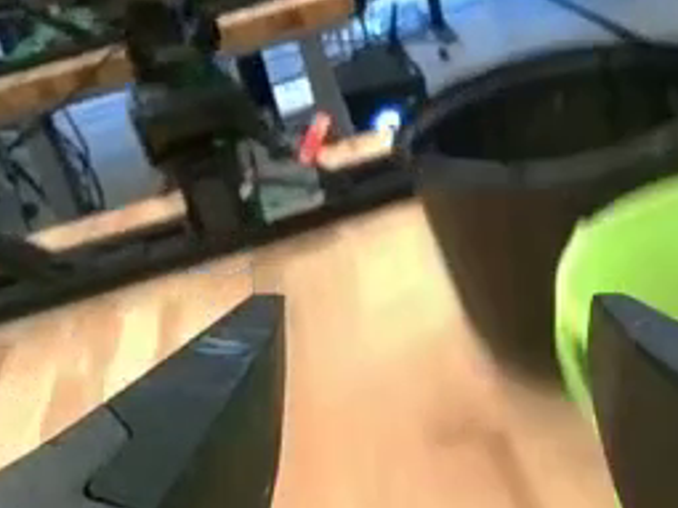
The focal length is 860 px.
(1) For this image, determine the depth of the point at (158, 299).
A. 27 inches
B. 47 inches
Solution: A.
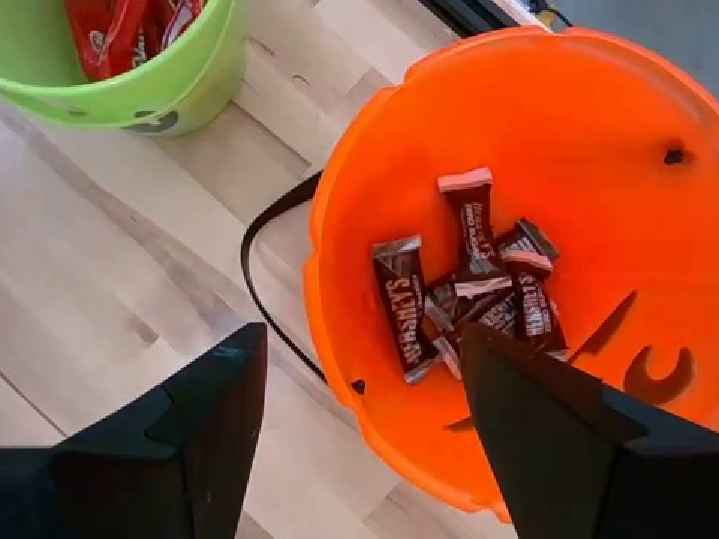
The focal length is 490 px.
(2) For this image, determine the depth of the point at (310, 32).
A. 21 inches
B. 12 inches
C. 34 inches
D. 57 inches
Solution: B.
